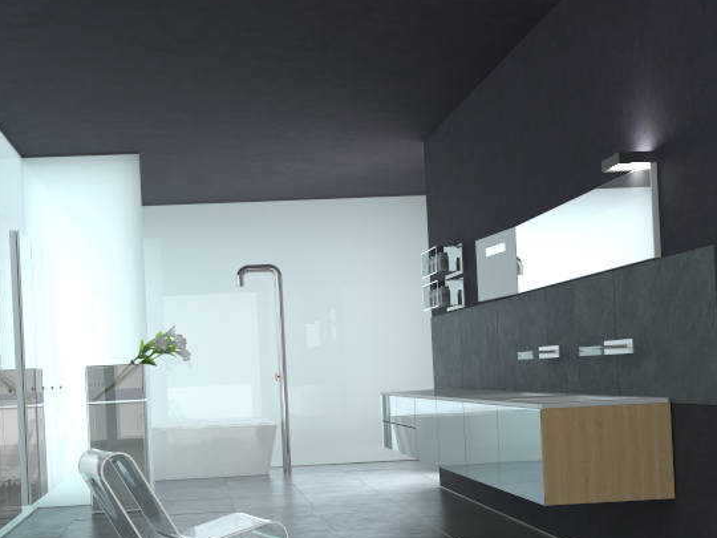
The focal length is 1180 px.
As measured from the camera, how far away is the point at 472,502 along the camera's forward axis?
11220mm

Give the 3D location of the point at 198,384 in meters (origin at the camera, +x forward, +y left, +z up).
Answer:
(16.41, 2.25, -1.62)

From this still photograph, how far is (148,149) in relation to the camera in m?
12.6

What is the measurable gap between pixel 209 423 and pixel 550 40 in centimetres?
926

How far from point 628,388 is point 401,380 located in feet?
31.8

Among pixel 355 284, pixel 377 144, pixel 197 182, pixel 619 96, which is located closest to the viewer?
pixel 619 96

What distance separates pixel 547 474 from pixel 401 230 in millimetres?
10656

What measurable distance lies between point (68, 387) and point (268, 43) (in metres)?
5.17

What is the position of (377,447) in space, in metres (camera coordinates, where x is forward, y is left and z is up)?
(16.67, -0.28, -2.53)

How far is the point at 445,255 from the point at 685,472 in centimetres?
526

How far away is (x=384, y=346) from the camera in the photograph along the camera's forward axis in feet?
55.2

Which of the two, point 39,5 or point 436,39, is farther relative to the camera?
point 436,39

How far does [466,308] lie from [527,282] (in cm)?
214

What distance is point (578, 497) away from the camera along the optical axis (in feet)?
21.3

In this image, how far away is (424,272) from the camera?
1216 centimetres

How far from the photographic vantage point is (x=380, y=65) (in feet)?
32.2

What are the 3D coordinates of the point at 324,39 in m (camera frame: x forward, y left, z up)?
(8.93, 0.26, 1.70)

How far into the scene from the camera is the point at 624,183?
7.16 meters

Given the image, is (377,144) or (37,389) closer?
(37,389)

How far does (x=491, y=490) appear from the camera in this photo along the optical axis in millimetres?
10621

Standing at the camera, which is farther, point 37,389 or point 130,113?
point 130,113

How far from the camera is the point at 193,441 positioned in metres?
15.2

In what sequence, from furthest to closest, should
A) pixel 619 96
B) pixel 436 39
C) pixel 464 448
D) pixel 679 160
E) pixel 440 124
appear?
pixel 440 124 → pixel 436 39 → pixel 464 448 → pixel 619 96 → pixel 679 160
